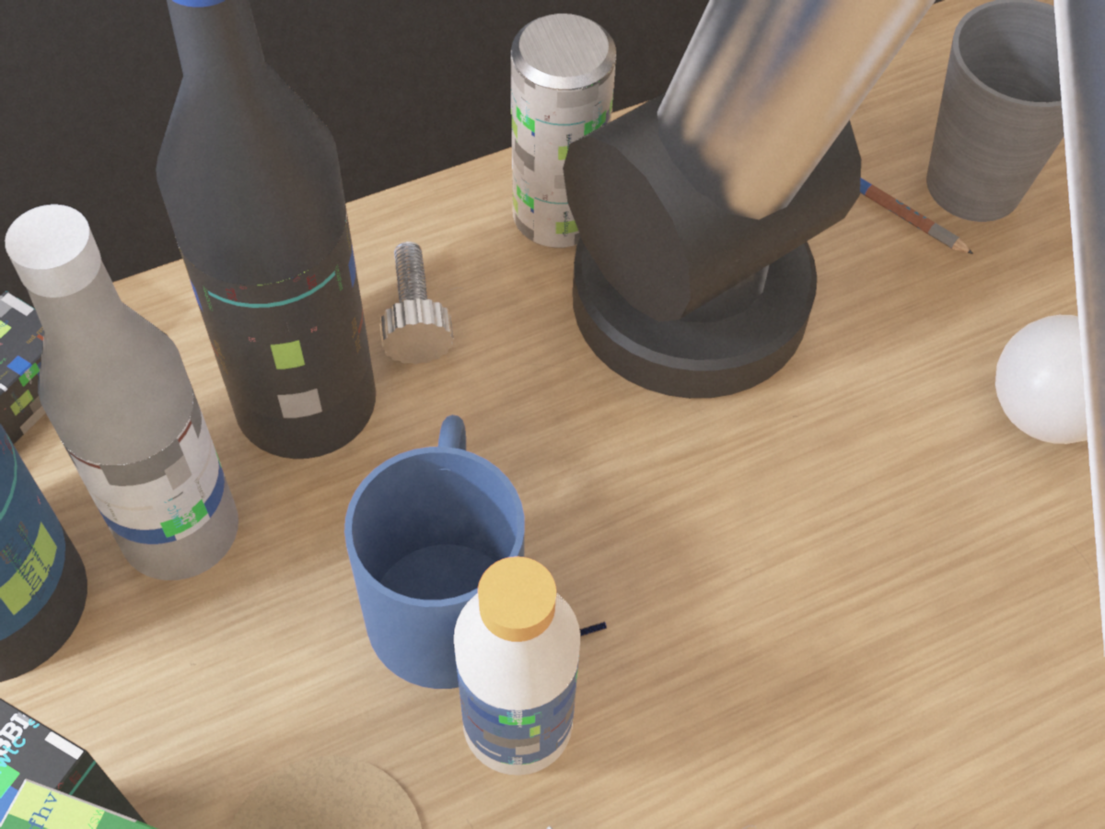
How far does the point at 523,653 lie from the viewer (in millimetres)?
546

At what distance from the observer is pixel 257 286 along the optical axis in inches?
23.77

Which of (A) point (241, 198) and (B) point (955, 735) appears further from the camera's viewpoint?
(B) point (955, 735)

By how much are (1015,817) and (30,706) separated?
459 millimetres

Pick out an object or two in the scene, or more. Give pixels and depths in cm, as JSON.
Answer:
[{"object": "mug", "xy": [428, 550], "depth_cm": 70.0}, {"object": "ball", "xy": [1044, 380], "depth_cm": 69.9}]

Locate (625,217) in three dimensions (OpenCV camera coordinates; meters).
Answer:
(0.035, -0.095, 0.675)

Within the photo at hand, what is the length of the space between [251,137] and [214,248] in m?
0.057

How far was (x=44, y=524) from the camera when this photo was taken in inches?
24.67

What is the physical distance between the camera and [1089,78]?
297 millimetres

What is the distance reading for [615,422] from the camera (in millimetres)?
746

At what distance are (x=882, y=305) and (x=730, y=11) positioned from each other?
284 millimetres

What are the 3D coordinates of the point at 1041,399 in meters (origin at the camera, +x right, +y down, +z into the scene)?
(0.245, -0.008, 0.701)

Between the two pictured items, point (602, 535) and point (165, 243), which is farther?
point (165, 243)

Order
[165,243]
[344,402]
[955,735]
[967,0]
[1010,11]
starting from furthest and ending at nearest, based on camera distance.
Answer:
[165,243], [967,0], [1010,11], [344,402], [955,735]

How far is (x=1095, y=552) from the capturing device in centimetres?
71.1

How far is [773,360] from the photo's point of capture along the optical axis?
743mm

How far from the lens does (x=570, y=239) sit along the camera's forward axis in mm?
796

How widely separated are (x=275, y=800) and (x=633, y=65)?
897mm
